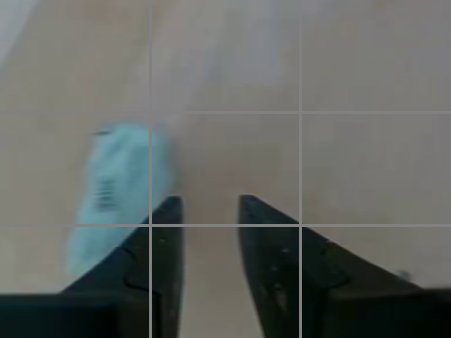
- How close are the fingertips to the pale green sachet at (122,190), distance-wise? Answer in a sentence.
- I estimate 3.7 centimeters.
